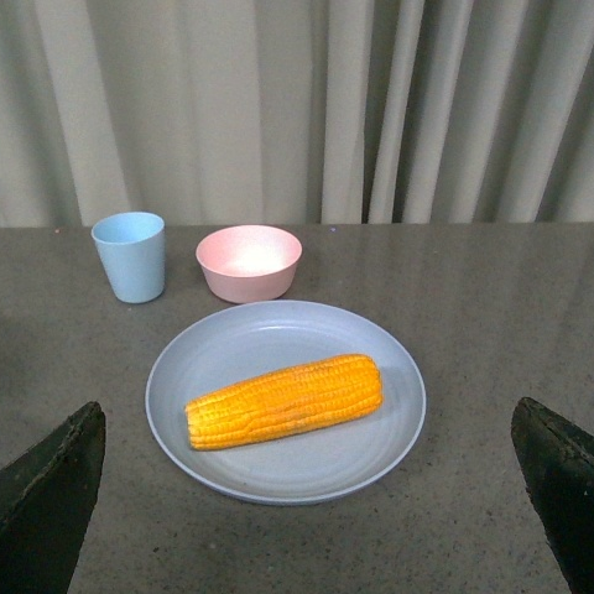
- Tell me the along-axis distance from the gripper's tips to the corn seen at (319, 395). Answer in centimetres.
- 20.9 cm
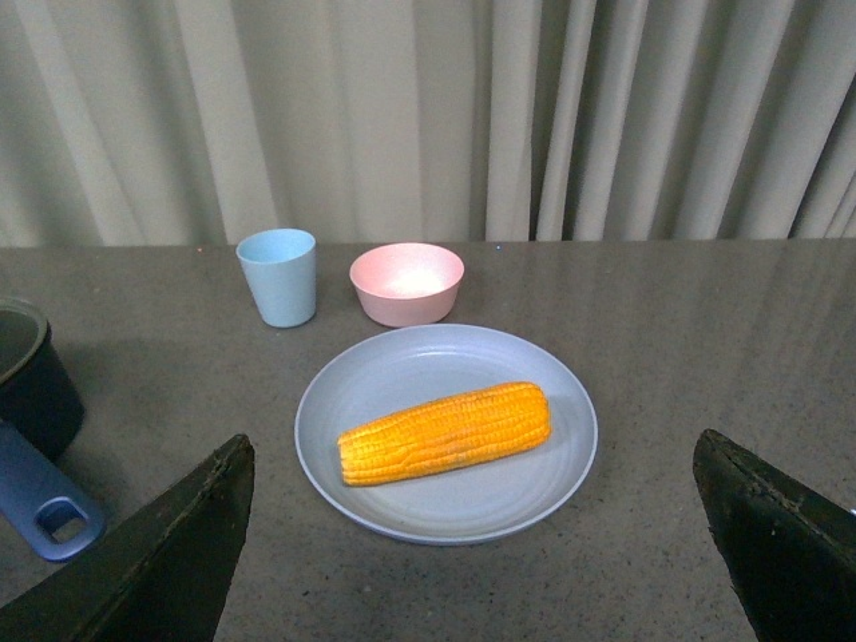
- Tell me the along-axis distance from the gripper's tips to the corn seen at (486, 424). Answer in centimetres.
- 21.1 cm
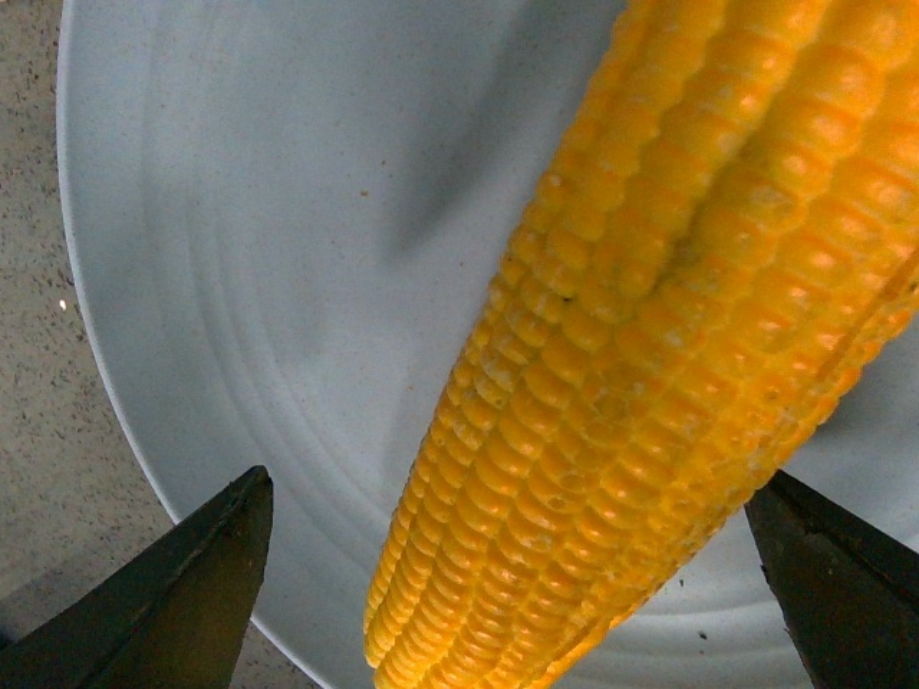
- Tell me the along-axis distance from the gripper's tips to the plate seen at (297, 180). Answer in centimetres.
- 5.6 cm
